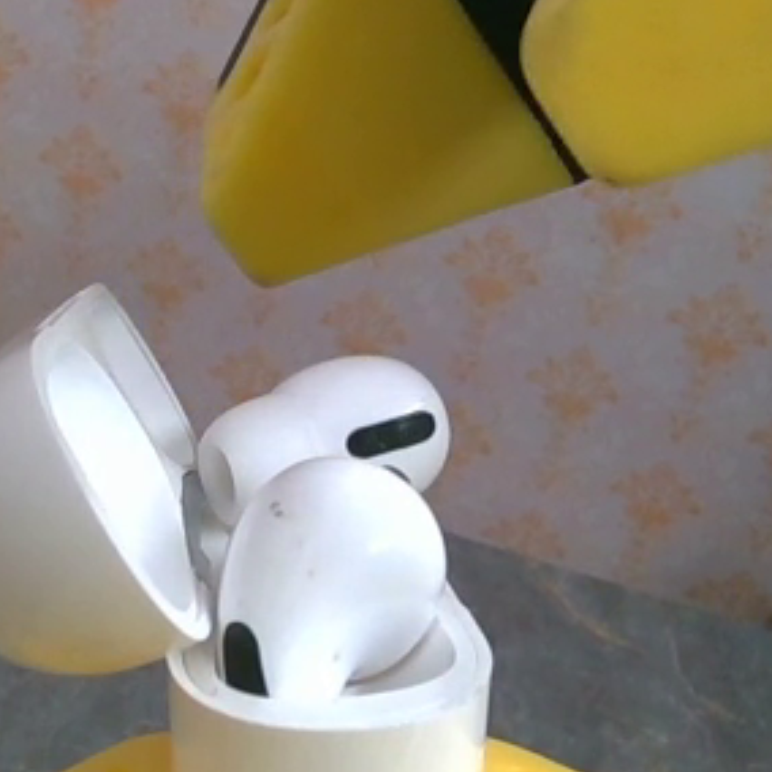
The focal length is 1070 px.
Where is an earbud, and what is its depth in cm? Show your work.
Pixel: (332, 574)
Endpoints: (331, 458), (331, 697)
Span in pixels = 697 - 458 = 239 px
Real span ~ 1.7 cm
Distance from the camera = focal length * real span / span in pixels = 1070 * 1.7 / 239 = 7.6 cm
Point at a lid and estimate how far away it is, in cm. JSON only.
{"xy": [55, 460], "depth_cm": 7.4}
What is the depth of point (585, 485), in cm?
70.9
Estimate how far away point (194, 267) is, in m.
0.725
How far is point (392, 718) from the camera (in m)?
0.070
